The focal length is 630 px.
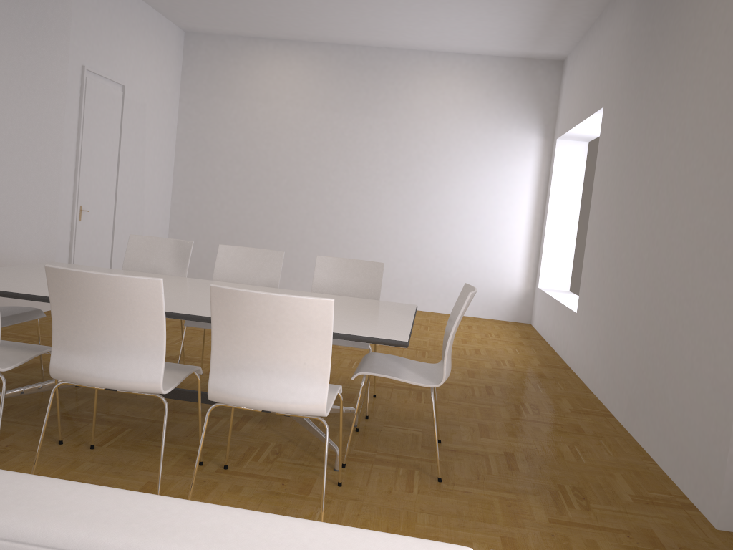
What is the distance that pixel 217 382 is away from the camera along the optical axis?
8.10 ft

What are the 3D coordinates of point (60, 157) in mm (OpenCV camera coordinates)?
(-2917, -989, 6050)

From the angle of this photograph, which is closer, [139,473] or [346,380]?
[139,473]

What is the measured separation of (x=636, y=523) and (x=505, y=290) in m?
5.84

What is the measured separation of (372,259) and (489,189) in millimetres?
1843

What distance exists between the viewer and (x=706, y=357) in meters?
3.16

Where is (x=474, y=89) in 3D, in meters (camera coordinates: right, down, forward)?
(1.45, -2.29, 8.47)

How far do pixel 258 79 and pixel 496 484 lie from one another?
7.06 m

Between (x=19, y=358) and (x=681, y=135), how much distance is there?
3.77 metres

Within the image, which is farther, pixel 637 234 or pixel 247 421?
pixel 637 234

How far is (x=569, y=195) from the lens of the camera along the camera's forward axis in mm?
8196

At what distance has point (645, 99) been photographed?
4632 millimetres

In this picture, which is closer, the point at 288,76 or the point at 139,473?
the point at 139,473

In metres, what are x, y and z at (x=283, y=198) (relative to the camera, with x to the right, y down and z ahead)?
(-1.16, -0.88, 8.85)

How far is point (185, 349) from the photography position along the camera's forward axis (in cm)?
518

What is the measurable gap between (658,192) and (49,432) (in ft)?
12.6

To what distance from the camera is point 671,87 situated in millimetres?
4100

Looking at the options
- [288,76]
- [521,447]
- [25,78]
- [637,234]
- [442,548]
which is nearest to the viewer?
[442,548]

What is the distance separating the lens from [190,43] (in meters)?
8.86

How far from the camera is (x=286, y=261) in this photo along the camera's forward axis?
8.91 meters

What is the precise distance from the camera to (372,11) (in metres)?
7.12

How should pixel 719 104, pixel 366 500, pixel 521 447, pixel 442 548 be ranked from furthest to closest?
pixel 521 447, pixel 719 104, pixel 366 500, pixel 442 548

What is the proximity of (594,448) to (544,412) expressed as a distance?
670 millimetres
